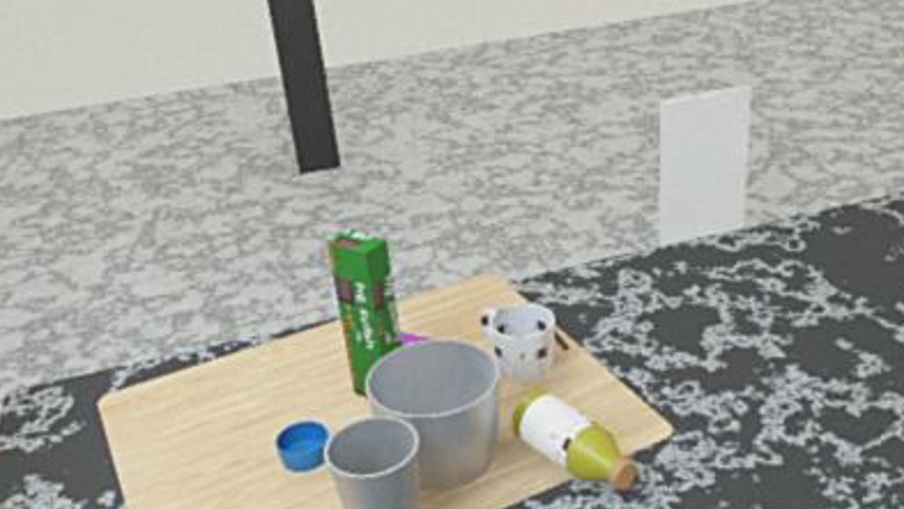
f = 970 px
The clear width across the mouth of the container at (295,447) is 55 mm.
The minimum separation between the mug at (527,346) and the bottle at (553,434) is 84 mm.
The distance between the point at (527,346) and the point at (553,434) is 163 mm.
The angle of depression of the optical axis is 28°.
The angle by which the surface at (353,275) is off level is 90°.
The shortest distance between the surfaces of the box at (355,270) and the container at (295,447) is 85 mm.
